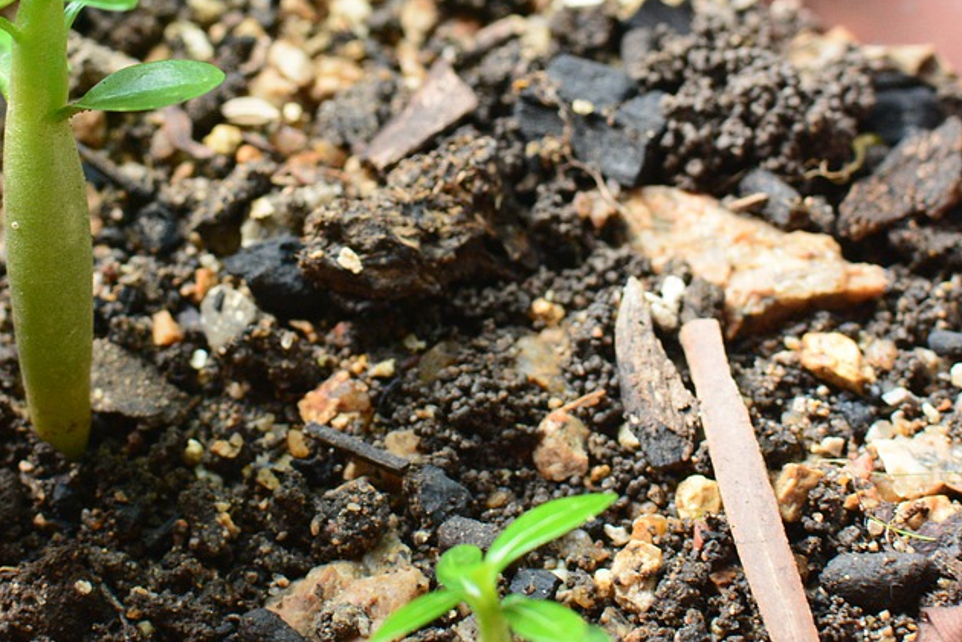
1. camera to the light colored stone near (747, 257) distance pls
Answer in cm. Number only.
20.6
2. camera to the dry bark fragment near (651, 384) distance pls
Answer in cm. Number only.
19.5
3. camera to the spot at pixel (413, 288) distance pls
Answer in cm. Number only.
20.0
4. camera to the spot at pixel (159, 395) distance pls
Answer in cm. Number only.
19.6
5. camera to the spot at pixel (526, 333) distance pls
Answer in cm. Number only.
20.3
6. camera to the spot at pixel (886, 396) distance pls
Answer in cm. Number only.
19.8
